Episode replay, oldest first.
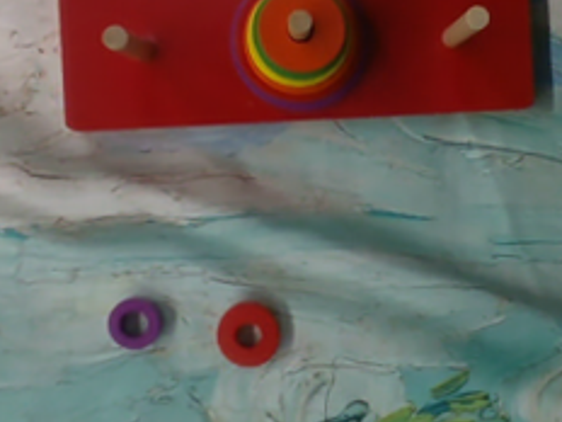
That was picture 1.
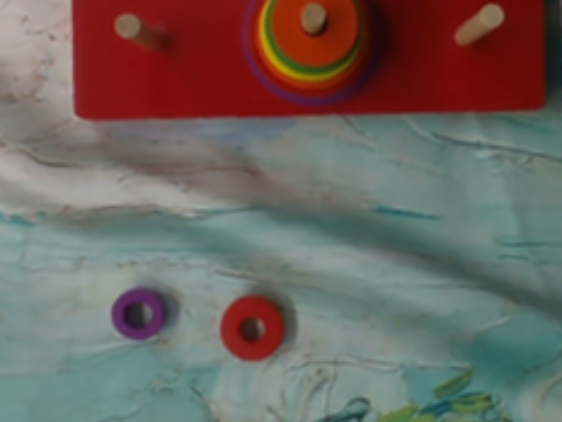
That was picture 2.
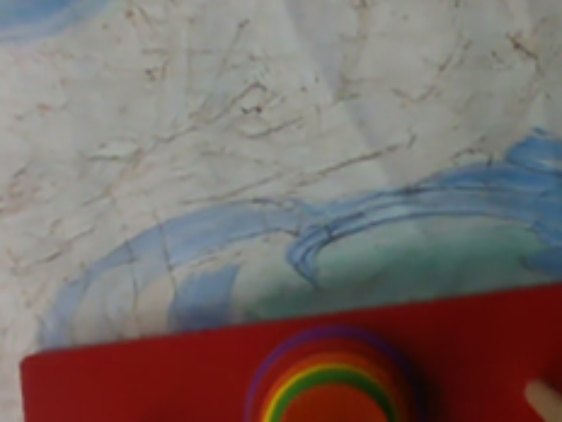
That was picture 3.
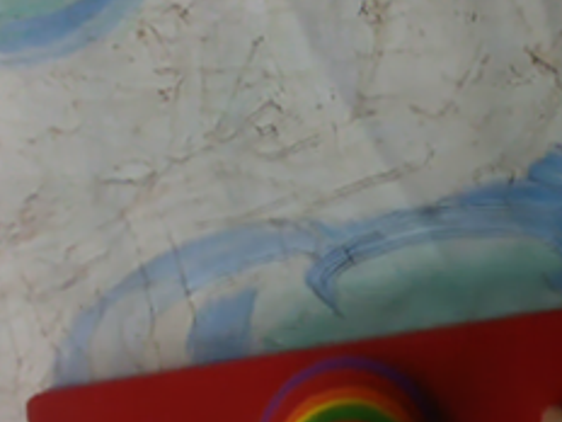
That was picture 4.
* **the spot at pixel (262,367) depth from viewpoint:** 315 millimetres
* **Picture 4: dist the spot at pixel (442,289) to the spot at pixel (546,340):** 33 millimetres
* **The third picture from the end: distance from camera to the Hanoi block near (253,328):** 427 millimetres
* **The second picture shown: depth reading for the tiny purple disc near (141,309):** 427 millimetres
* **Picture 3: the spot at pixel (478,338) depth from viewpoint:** 314 millimetres
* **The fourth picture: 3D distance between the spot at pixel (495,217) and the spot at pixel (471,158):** 19 millimetres
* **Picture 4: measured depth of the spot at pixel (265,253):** 325 millimetres
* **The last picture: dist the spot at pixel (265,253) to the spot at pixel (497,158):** 74 millimetres
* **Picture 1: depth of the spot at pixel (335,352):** 429 millimetres
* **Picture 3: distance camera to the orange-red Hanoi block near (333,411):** 276 millimetres
